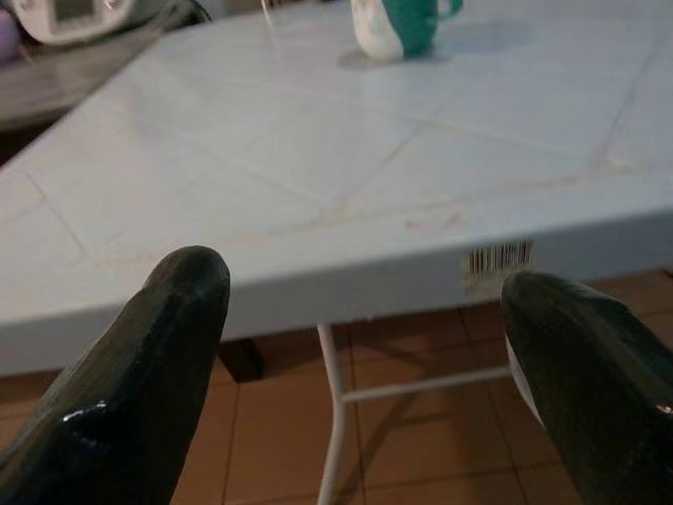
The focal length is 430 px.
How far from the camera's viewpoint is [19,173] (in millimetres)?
368

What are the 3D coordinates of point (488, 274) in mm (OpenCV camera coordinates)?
(63, 9, 181)

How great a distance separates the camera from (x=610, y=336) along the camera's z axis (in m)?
0.07

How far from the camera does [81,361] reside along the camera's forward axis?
0.209ft

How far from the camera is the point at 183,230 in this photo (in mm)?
233

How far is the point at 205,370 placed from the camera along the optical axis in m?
0.09

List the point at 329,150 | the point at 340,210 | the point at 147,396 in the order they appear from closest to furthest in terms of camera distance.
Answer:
the point at 147,396
the point at 340,210
the point at 329,150

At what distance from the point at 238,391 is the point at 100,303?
34.66 inches

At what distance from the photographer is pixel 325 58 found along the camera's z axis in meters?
0.43

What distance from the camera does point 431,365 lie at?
3.116ft

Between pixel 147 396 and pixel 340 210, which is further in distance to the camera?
pixel 340 210

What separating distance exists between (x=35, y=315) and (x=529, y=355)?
216mm

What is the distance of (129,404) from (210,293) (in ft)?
0.11

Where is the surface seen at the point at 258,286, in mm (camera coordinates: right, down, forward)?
(-36, 15, 189)

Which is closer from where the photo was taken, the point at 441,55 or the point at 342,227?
the point at 342,227

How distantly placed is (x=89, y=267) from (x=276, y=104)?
203 millimetres

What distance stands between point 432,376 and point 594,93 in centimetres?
77.0

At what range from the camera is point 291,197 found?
236 millimetres

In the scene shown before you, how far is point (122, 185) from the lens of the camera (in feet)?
0.98

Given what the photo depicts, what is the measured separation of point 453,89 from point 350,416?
2.518 ft

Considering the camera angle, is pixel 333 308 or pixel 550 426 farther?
pixel 333 308

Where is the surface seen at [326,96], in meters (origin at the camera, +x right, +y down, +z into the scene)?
(-0.011, -0.126, 0.348)

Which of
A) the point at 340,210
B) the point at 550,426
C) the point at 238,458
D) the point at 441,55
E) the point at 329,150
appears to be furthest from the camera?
the point at 238,458
